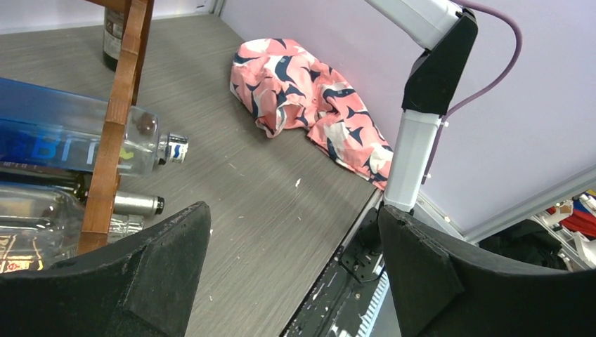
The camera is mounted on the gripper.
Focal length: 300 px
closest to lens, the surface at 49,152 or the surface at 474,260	The surface at 474,260.
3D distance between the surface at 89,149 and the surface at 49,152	1.3 inches.
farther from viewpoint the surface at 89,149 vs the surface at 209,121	The surface at 209,121.
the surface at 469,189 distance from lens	31.7 inches.
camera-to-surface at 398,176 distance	19.8 inches.
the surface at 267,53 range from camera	30.1 inches.
